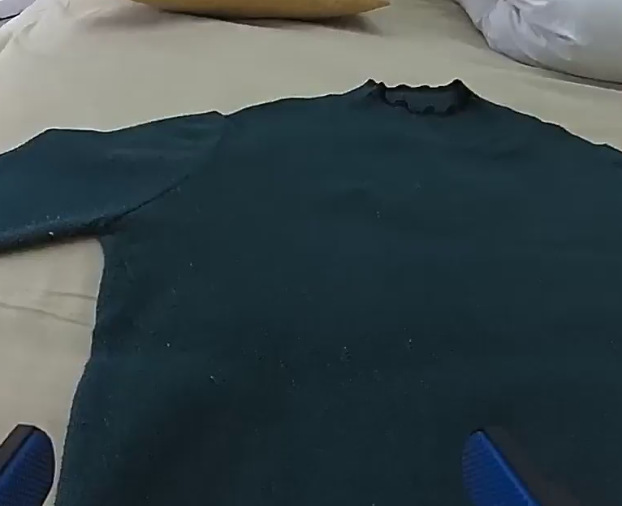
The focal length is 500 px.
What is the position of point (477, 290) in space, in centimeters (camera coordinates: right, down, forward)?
(9.7, 2.1, 27.9)

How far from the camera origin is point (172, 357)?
0.23m

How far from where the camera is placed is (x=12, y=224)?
0.948 feet

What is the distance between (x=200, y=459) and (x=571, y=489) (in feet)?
0.55

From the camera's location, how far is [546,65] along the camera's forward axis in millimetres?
586

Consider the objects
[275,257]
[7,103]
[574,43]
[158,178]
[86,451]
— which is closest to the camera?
[86,451]

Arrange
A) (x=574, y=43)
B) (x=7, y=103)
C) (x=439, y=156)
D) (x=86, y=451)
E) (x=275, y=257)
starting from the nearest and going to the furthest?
1. (x=86, y=451)
2. (x=275, y=257)
3. (x=439, y=156)
4. (x=7, y=103)
5. (x=574, y=43)

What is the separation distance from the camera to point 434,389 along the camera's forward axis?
228 millimetres

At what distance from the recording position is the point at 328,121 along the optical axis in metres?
0.41

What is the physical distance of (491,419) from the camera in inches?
8.52

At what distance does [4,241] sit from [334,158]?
0.24 metres

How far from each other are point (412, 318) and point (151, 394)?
138 millimetres

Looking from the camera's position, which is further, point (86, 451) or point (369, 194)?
point (369, 194)

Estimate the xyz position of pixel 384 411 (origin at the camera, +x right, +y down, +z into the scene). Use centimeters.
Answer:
(3.4, 7.1, 21.7)

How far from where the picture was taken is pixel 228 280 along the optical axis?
0.883 feet

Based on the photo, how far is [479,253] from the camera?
303 millimetres

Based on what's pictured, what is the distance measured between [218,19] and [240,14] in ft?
0.12

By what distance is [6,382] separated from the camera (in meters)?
0.21

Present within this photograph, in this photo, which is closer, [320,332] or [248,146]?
[320,332]

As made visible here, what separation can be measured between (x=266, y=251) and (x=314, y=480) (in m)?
0.14

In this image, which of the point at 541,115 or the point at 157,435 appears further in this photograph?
the point at 541,115

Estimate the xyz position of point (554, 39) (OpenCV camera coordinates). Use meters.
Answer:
(0.315, -0.272, 0.543)

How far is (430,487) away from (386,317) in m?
0.10
